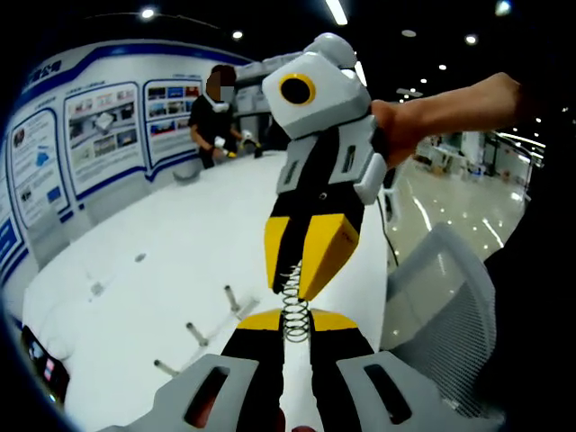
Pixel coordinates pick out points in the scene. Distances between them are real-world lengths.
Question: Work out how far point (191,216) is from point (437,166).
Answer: ~5998mm

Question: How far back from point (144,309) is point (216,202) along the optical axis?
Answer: ~443mm

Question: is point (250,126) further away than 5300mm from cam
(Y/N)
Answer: N

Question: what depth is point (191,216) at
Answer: ~619mm

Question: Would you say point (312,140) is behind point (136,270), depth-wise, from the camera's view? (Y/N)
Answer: N

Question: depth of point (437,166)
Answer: ~4165mm

